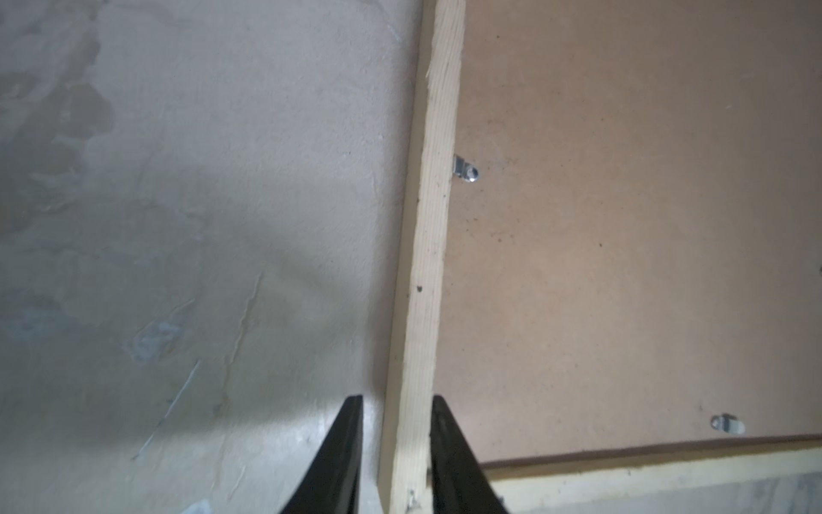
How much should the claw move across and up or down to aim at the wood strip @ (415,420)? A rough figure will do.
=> You'd go 9 millimetres right and 21 millimetres down.
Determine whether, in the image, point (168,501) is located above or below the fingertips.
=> In the image, point (168,501) is below the fingertips.
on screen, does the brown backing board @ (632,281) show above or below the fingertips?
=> The brown backing board @ (632,281) appears above the fingertips in the picture.
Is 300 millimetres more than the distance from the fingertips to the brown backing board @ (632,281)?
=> Yes.
